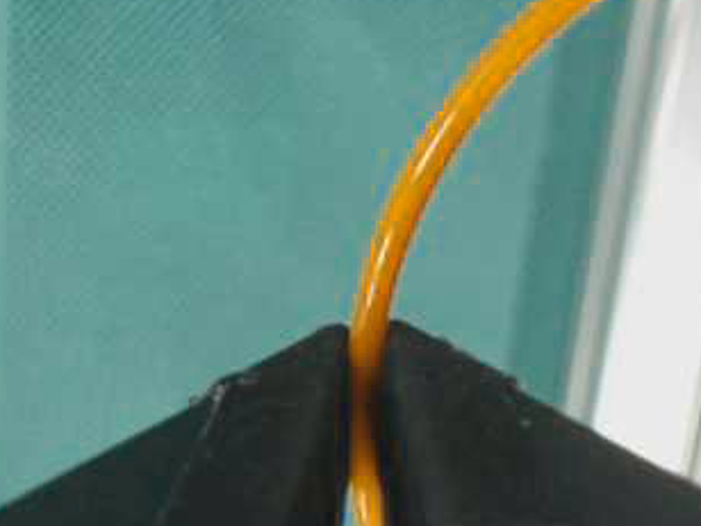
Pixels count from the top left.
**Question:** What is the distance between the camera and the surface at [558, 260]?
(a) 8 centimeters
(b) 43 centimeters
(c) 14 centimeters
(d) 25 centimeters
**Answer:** d

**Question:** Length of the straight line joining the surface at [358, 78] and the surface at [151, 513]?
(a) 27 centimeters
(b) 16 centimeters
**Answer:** b

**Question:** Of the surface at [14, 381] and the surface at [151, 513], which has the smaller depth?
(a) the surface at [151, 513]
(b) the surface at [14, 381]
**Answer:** a

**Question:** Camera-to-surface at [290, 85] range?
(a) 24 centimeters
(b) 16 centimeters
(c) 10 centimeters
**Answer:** a

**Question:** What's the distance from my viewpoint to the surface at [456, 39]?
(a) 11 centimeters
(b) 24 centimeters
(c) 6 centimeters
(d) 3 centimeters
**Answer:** b

